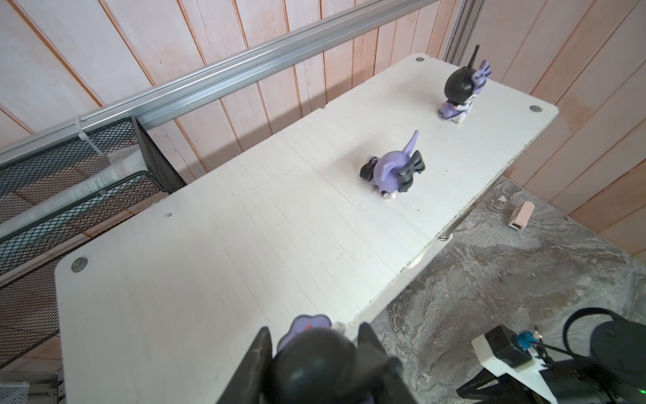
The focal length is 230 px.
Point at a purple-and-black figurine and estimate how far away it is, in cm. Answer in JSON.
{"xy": [467, 80], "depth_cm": 22.1}
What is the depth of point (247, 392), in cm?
6.3
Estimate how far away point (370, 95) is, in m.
0.291
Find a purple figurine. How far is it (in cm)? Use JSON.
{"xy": [389, 171], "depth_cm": 17.9}
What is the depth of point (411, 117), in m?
0.263
